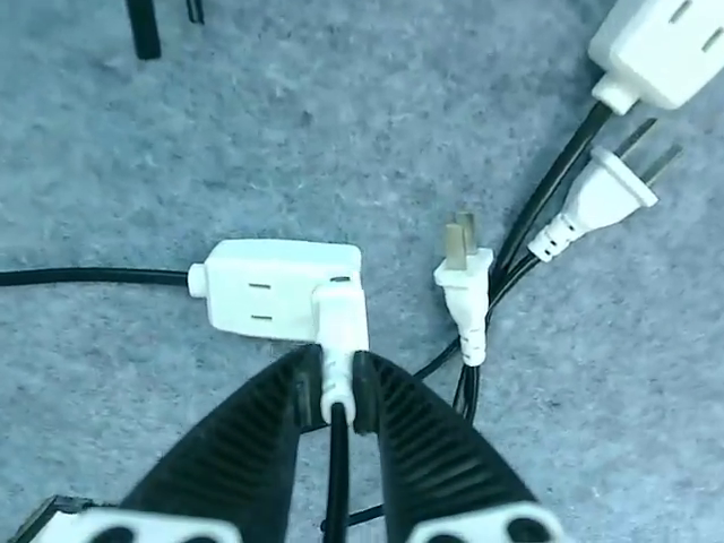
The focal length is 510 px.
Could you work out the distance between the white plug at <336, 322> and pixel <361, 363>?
1.7 centimeters.
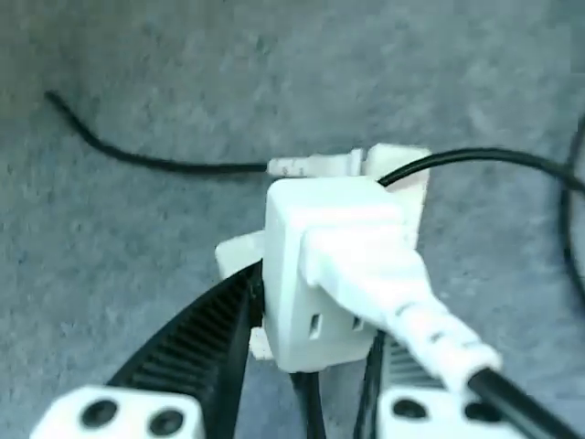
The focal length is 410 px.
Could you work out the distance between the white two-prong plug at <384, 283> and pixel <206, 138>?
12.7 centimeters.
